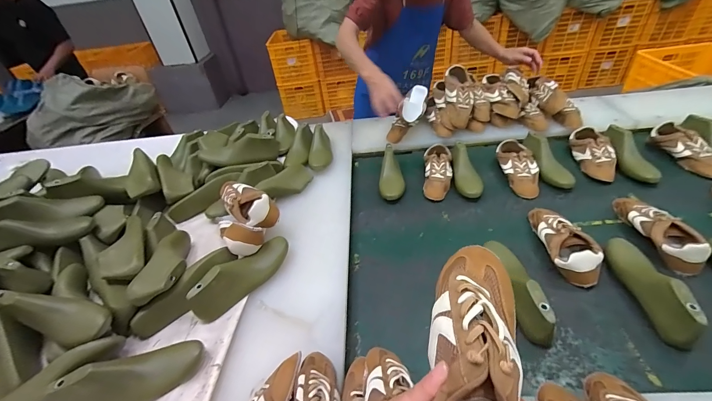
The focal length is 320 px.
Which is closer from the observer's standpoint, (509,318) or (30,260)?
(509,318)

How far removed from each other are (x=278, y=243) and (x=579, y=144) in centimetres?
101.8

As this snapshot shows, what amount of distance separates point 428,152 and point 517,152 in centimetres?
28.4

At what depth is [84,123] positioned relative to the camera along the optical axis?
1581 millimetres

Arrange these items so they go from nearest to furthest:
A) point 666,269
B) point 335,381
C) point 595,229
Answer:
1. point 335,381
2. point 666,269
3. point 595,229

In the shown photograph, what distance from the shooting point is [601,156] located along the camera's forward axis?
0.982 meters

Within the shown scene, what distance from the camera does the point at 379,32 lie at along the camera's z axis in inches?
48.55

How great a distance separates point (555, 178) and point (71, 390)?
4.059 ft

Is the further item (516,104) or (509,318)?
(516,104)

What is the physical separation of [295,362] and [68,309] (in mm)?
497

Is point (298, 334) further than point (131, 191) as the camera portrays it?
No

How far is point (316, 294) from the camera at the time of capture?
70.3cm

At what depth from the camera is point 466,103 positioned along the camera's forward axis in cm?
113.6

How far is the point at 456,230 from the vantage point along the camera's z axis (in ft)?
2.871

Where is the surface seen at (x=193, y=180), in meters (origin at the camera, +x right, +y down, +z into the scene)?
(-0.527, -0.065, 1.027)

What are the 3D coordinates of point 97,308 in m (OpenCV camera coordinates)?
(-0.560, 0.235, 0.688)

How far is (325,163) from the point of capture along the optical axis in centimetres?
111.4

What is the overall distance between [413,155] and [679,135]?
2.687ft

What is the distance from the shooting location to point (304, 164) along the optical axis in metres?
1.093

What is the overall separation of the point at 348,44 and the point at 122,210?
85.1cm

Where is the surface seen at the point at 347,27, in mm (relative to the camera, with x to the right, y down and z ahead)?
(-31, -602, 1102)

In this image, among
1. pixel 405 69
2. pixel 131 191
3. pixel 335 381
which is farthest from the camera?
pixel 405 69

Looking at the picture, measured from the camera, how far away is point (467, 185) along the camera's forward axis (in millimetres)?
952
